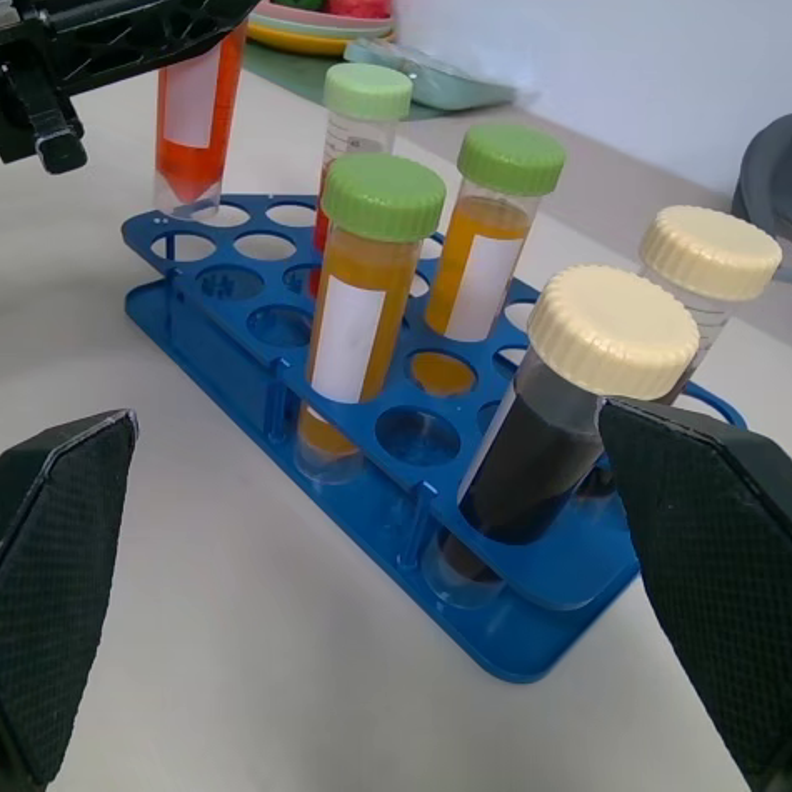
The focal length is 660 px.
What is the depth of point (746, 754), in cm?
6.7
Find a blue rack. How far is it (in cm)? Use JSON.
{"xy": [230, 315], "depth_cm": 24.9}
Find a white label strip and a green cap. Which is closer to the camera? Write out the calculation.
White label strip: at (352, 309), depth ≈ 20.0 cm
Green cap: at (385, 199), depth ≈ 17.7 cm
Comparison: 17.7 < 20.0
Answer: green cap
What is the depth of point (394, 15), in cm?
71.8
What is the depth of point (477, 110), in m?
0.650
